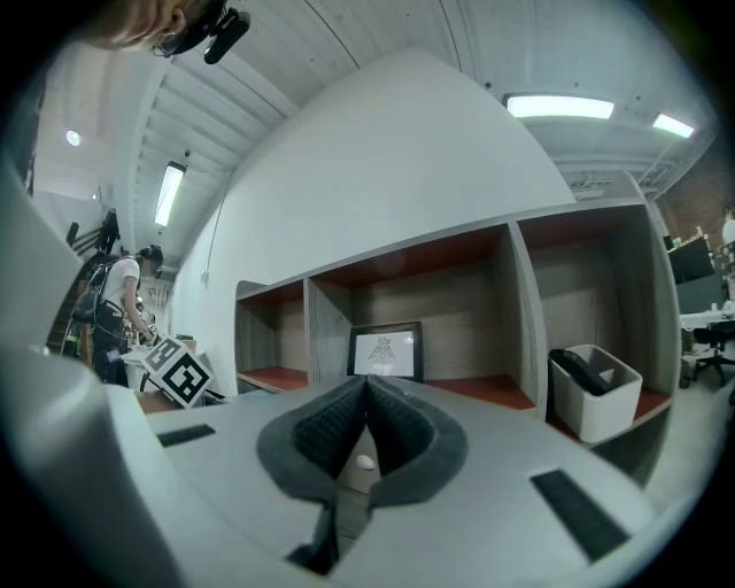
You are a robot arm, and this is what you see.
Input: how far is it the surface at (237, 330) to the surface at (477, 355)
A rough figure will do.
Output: roughly 57 cm
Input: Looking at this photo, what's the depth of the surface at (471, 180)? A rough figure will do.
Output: Around 31 cm.
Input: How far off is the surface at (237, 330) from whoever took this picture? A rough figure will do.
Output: Looks like 41 cm.
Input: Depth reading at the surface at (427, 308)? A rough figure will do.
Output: Roughly 31 cm.
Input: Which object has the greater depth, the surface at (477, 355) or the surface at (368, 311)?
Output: The surface at (368, 311) is the farther one.
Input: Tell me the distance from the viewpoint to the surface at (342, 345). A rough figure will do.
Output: Maybe 34 cm.
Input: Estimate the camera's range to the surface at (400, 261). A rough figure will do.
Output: It's roughly 26 cm from the lens.
